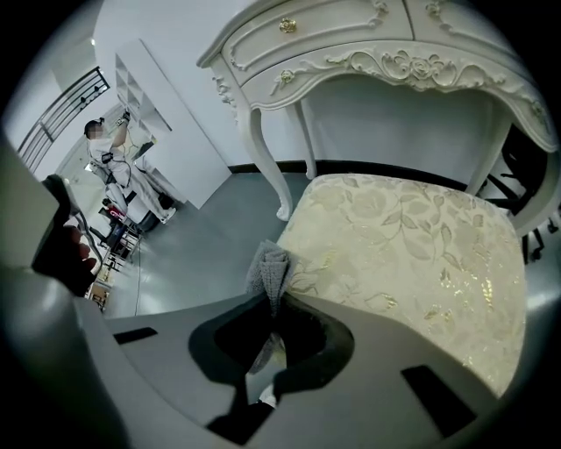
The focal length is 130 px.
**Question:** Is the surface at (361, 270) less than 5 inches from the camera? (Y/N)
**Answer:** Y

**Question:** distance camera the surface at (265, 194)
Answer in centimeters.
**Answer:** 99.3

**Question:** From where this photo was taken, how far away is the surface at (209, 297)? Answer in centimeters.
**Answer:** 71.1

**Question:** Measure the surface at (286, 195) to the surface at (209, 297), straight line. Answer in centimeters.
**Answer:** 75.7

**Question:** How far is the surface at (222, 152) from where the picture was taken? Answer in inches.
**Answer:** 47.8

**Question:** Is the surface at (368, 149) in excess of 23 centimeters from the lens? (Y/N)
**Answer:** Y

